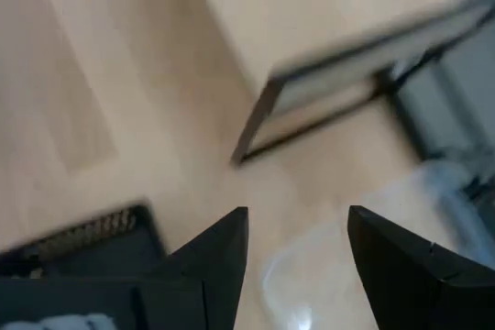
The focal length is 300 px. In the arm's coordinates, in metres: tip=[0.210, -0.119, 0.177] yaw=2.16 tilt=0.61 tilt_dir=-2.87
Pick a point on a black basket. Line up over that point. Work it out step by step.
Black basket: at (112, 247)
Where the gripper would land: (238, 227)
Error right in the image ≈ -0.109 m
Error up in the image ≈ -0.017 m
Image right, in the arm's axes = (cos(yaw), sin(yaw)) = (cos(2.16), sin(2.16)) = (-0.556, 0.831)
Image up, in the arm's axes = (-sin(yaw), cos(yaw)) = (-0.831, -0.556)
Move = error right × image right + error up × image up = -0.109 × (-0.556, 0.831) + (-0.017) × (-0.831, -0.556) = (0.075, -0.081) m
Target = tip + move = (0.210, -0.119) + (0.075, -0.081) = (0.285, -0.200) m
Distance to move = √(0.075² + (-0.081)²) = 0.110 m
Lined up to begin with (within 0.02 m)? 0.110 ≥ 0.02, so no
